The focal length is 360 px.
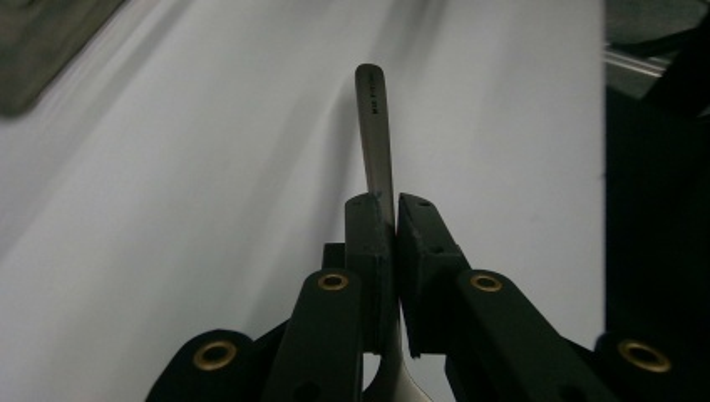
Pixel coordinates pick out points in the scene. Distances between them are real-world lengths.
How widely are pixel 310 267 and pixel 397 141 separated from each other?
75 mm

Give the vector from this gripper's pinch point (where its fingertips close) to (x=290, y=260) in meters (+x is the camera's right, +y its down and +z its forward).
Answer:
(-0.036, 0.017, 0.037)

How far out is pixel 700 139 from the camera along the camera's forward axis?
302 millimetres

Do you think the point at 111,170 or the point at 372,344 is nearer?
the point at 372,344

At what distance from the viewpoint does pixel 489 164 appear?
7.00 inches

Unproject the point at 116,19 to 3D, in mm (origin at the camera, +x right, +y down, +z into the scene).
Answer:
(-131, -100, 197)

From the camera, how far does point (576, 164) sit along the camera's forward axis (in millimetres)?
182

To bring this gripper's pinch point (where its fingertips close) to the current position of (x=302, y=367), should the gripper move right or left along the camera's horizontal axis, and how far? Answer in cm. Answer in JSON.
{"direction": "left", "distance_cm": 1.7}

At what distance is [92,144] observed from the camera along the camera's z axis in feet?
0.54

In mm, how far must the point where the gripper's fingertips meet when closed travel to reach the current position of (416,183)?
62

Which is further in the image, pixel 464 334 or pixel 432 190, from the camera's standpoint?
pixel 432 190

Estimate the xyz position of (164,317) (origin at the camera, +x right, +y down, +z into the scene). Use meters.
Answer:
(-0.072, 0.044, 0.137)

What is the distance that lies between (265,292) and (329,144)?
74 mm

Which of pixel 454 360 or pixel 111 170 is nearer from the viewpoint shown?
pixel 454 360

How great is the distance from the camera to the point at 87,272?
142 millimetres

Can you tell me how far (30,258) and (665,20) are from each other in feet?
5.31

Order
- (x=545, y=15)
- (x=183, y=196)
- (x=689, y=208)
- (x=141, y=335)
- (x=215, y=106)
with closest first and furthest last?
(x=141, y=335) < (x=183, y=196) < (x=215, y=106) < (x=545, y=15) < (x=689, y=208)

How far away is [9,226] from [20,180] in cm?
2.2

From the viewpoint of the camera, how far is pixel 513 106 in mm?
195

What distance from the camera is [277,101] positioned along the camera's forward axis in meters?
0.18

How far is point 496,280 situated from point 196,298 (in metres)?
0.12

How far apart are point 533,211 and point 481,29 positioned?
121 millimetres

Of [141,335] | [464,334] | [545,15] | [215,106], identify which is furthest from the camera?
[545,15]

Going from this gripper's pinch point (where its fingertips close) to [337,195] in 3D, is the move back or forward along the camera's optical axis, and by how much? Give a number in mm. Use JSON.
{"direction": "forward", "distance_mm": 51}

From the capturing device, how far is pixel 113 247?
0.15 m

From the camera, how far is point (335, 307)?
0.06 m

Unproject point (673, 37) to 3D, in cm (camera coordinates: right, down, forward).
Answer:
(92.4, -47.4, 104.7)
